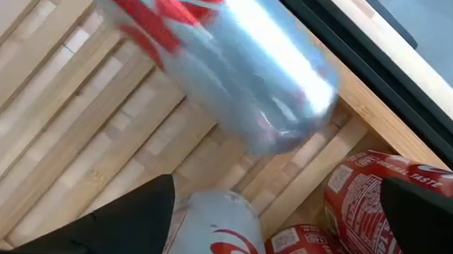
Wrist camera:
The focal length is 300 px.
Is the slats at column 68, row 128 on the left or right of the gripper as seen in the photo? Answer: Left
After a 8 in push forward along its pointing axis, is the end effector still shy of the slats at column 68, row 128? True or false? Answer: False
